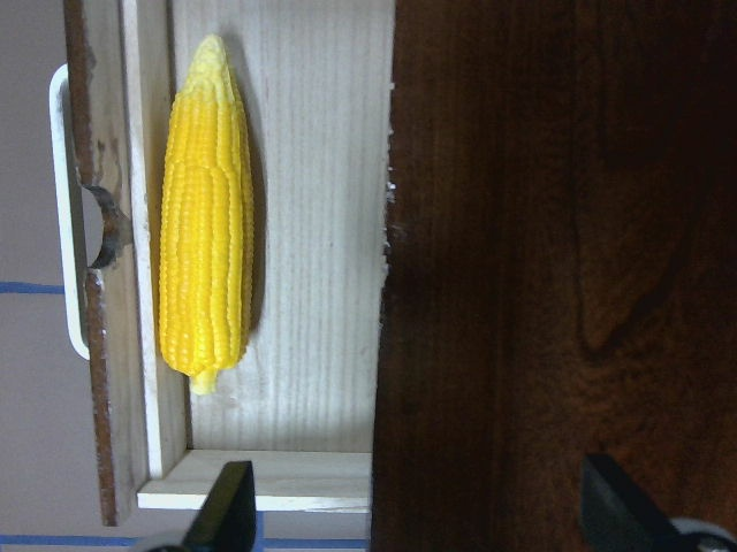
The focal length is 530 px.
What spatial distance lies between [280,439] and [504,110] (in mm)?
233

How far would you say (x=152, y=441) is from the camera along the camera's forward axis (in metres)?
0.282

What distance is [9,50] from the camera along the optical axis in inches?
16.89

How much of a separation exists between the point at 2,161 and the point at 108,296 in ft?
0.962

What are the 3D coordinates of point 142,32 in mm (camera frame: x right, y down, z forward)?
(-110, -116, 254)

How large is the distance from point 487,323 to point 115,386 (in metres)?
0.176

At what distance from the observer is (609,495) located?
0.127m

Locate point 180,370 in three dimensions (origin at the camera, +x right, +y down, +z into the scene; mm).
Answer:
(-103, 51, 284)

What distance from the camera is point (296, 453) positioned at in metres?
0.323

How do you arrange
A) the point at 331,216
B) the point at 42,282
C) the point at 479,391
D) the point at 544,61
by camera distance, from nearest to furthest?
the point at 544,61 → the point at 479,391 → the point at 331,216 → the point at 42,282

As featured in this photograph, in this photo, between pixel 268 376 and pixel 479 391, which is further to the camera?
pixel 268 376

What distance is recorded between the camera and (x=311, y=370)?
32.2cm

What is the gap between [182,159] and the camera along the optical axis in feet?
0.868

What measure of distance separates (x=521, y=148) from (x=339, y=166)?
12.9 cm

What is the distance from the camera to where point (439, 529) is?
0.734 feet

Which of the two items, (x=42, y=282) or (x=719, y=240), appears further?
(x=42, y=282)

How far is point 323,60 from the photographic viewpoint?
0.295 metres
